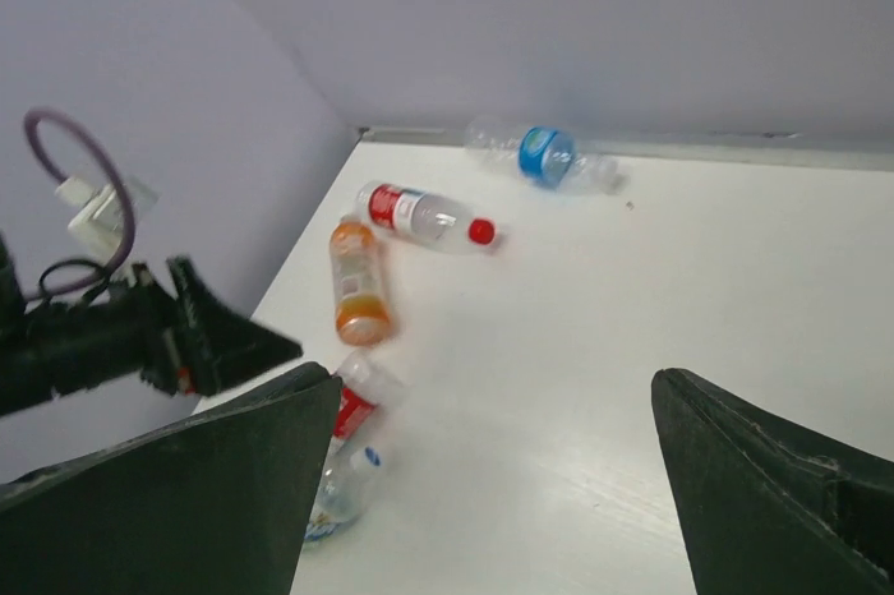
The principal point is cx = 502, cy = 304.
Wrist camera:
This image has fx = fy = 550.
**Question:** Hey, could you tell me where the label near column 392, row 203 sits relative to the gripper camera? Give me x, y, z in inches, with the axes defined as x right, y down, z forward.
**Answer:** -5.7, -5.2, 28.7

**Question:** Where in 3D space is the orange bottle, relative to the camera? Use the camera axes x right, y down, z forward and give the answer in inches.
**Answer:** -6.6, 0.6, 26.1

